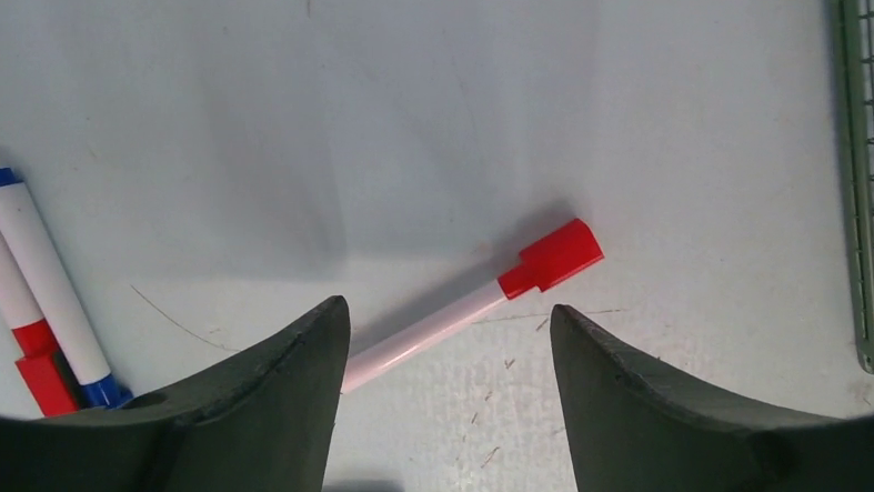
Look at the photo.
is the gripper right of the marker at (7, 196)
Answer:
yes
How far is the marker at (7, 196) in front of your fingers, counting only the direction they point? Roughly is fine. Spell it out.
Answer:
two centimetres
